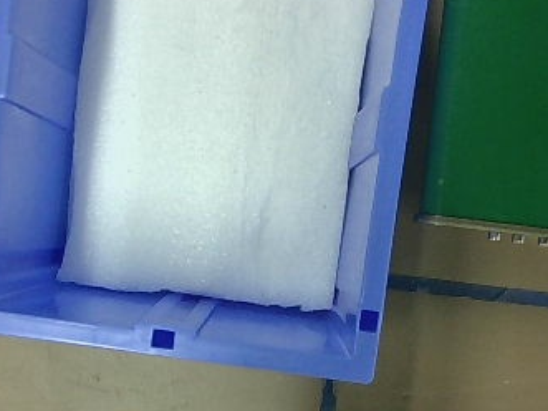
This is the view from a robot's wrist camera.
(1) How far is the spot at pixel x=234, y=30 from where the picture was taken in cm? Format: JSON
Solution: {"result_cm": 46.7}
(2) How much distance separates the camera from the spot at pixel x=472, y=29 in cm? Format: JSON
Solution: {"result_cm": 42.8}
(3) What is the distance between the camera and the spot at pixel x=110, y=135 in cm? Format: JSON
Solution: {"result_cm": 46.3}
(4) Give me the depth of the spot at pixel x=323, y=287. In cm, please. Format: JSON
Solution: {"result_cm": 46.3}
